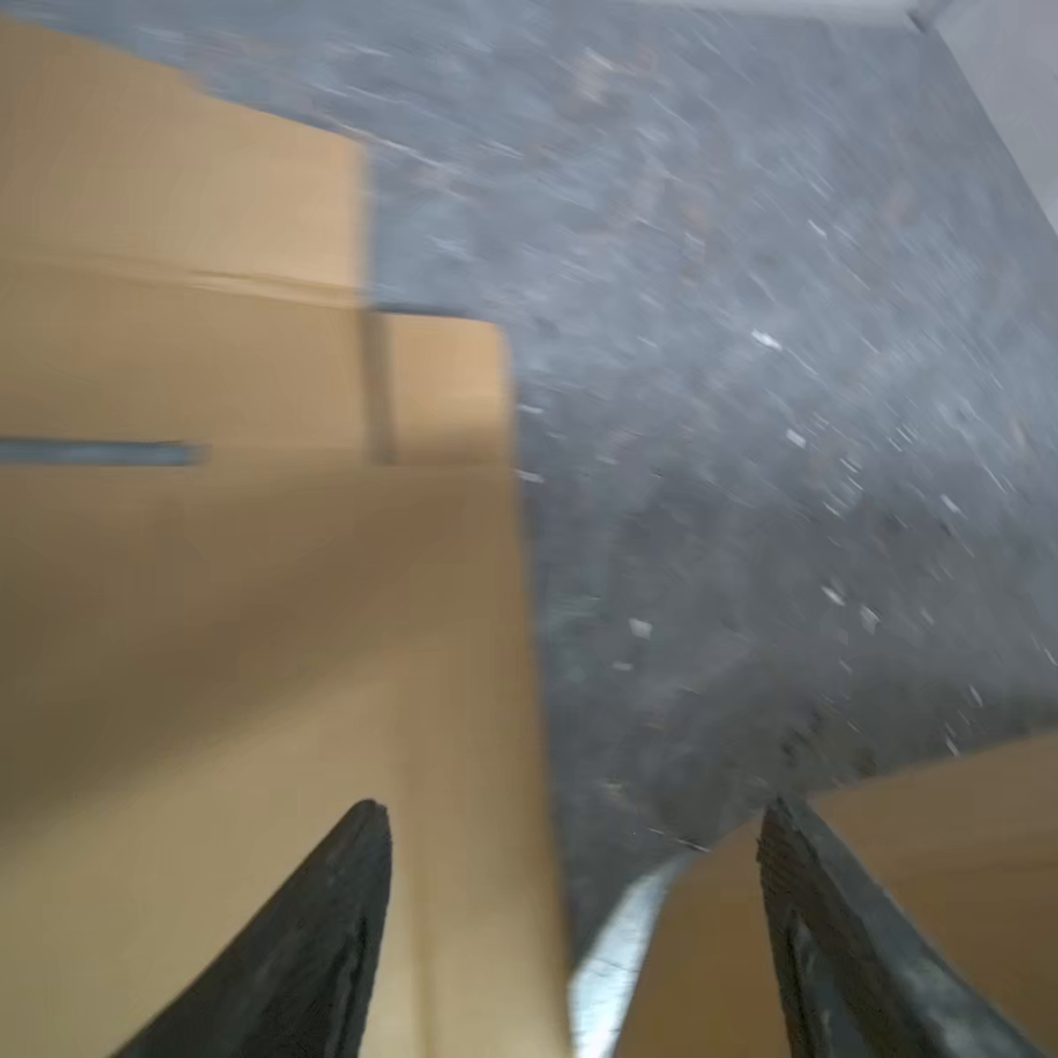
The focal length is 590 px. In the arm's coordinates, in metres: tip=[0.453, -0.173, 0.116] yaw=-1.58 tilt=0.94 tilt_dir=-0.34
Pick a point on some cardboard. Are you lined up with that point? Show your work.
Cardboard: pixel (82, 681)
Going straight down, the gripper lands at: (435, 810)
Offset right in the image ≈ -0.093 m
Offset up in the image ≈ 0.030 m
Image right, in the arm's axes = (cos(yaw), sin(yaw)) = (cos(-1.58), sin(-1.58)) = (-0.009, -1.000)
Image up, in the arm's axes = (-sin(yaw), cos(yaw)) = (1.000, -0.009)
Move = offset right × image right + offset up × image up = -0.093 × (-0.009, -1.000) + 0.030 × (1.000, -0.009) = (0.031, 0.093) m
Goal = tip + move = (0.453, -0.173) + (0.031, 0.093) = (0.484, -0.080) m
Length of the move = √(0.031² + 0.093²) = 0.098 m
Lined up (within 0.02 m)? 0.098 ≥ 0.02, so no
